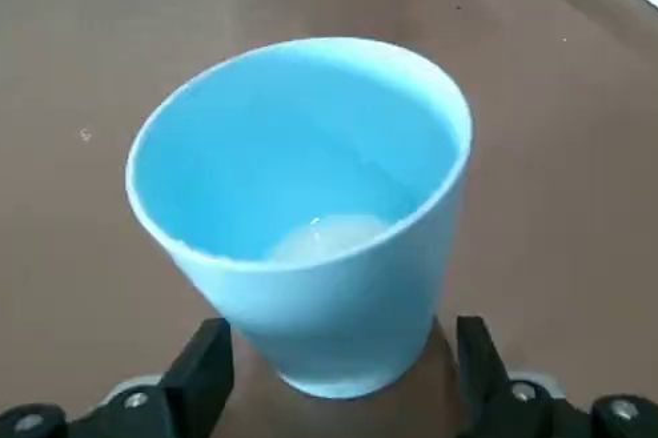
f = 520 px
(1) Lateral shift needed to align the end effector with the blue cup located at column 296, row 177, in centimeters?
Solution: Just about 1.6 centimeters to the left.
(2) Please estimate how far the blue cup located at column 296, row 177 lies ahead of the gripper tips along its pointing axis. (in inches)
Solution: Approx. 0.4 inches.
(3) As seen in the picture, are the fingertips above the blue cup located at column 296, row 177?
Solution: No.
